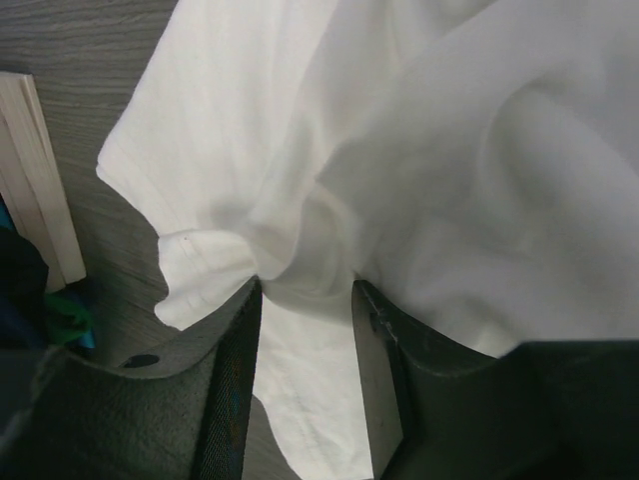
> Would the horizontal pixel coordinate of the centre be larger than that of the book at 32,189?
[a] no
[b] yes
[b]
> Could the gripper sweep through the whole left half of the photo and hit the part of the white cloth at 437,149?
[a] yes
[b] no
[b]
